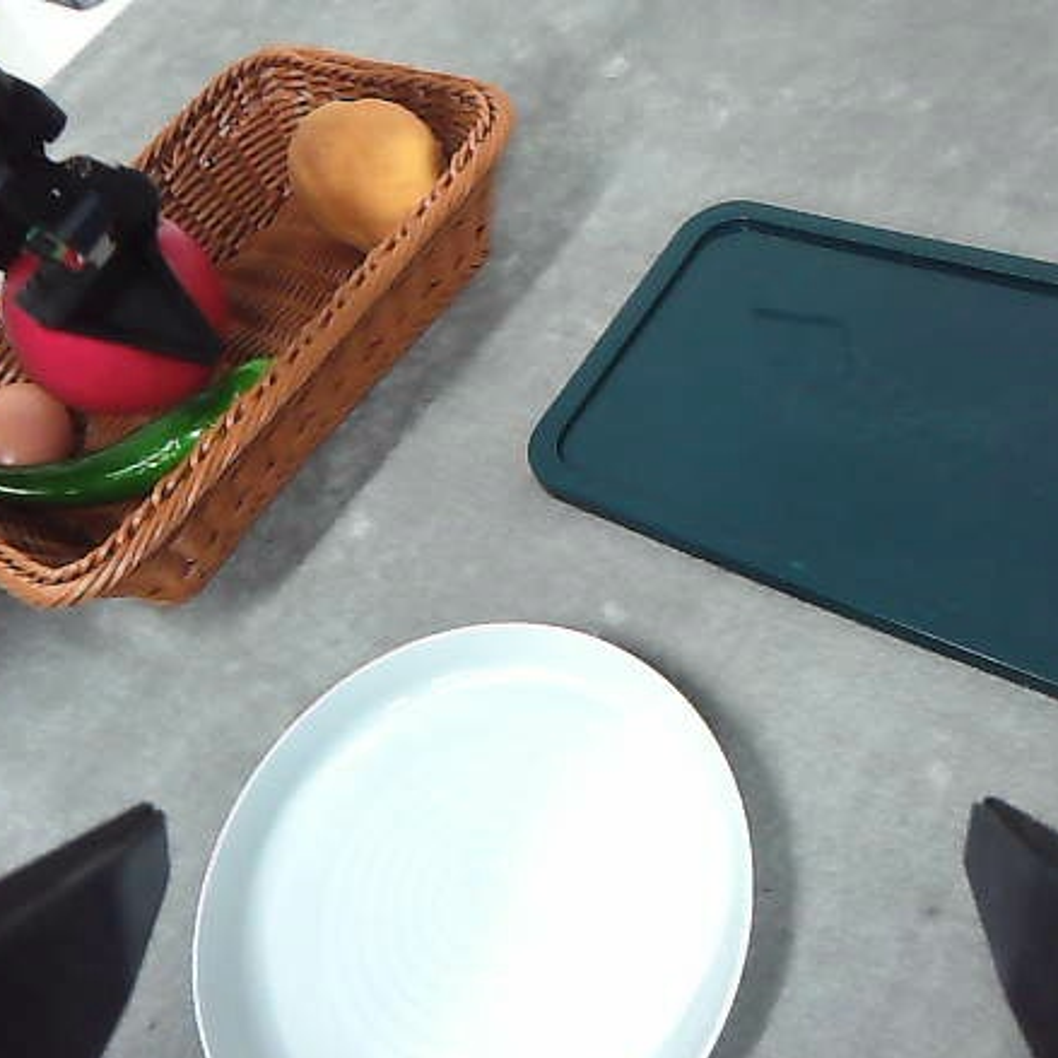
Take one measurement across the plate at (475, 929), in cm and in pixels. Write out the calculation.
Physical size ≈ 18.3 cm
Edge pixels: (203, 890), (750, 890)
Size in the image = 750 − 203 = 547 px
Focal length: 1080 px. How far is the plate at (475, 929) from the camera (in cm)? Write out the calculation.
Depth = focal length × physical size / size in the image = 1080 × 18.3 / 547 = 36.1 cm
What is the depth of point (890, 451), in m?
0.39
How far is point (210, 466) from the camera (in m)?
0.41
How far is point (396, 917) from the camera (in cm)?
35.6
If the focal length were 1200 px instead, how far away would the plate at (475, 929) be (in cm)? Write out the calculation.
Depth = focal length × physical size / size in the image = 1200 × 18.3 / 547 = 40.1 cm
